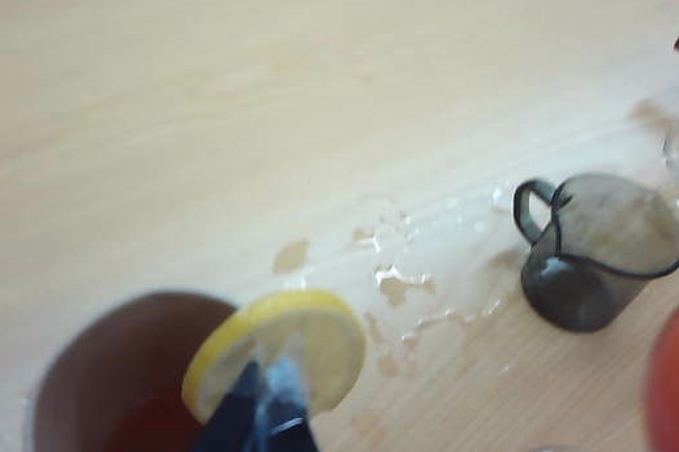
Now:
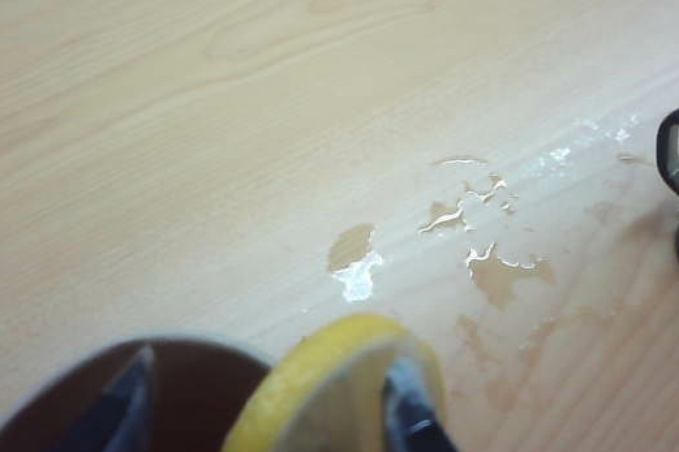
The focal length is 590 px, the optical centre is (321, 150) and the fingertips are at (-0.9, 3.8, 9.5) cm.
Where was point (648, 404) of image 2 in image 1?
[486, 379]
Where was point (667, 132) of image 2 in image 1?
[521, 194]
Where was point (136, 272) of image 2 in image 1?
[126, 260]
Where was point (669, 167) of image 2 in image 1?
[521, 218]
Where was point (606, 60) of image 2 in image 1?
[495, 135]
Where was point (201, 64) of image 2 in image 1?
[185, 102]
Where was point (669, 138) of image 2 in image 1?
[522, 198]
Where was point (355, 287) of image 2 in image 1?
[292, 284]
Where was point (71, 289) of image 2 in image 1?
[71, 270]
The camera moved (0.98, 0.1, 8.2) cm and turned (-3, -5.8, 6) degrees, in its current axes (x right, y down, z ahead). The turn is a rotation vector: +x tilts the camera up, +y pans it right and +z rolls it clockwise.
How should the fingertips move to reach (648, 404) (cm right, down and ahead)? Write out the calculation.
Same point in image 1: (486, 379)
Lens distortion: small
Corrected for the turn = (486, 379) rotated by (3, 5.8, -6) degrees = (571, 330)
Disparity in x = 571 - 648 = -77 px
Pixels from centre = 571 - 321 = 250 px
Depth = (focal length · move right - pixels from centre · move ahead) / disparity = (590 · 0.98 - 250 · 8.2) / (-77) = (578.2 - 2050) / (-77) = -1471.8 / (-77) = 19.1 cm
Right of the camera = (x - centre x) · depth / focal length = (648 - 321) · 19.1 / 590 = 10.6 cm
Down from the camera = (y - centre y) · depth / focal length = (404 - 150) · 19.1 / 590 = 8.2 cm
From the fingertips = (right, down, depth) - fingertips = (10.6, 8.2, 19.1) - (-0.9, 3.8, 9.5) = (11.5, 4.4, 9.6) cm
Is that point where the fingertips would close? no
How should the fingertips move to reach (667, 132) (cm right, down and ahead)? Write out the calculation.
Same point in image 1: (521, 194)
Lens distortion: small
Corrected for the turn = (521, 194) rotated by (3, 5.8, -6) degrees = (592, 139)
Disparity in x = 592 - 667 = -75 px
Pixels from centre = 592 - 321 = 271 px
Depth = (focal length · move right - pixels from centre · move ahead) / disparity = (590 · 0.98 - 271 · 8.2) / (-75) = (578.2 - 2222.2) / (-75) = -1644 / (-75) = 21.9 cm
Right of the camera = (x - centre x) · depth / focal length = (667 - 321) · 21.9 / 590 = 12.8 cm
Down from the camera = (y - centre y) · depth / focal length = (132 - 150) · 21.9 / 590 = -0.7 cm
From the fingertips = (right, down, depth) - fingertips = (12.8, -0.7, 21.9) - (-0.9, 3.8, 9.5) = (13.7, -4.5, 12.4) cm
Is that point where the fingertips would close? no
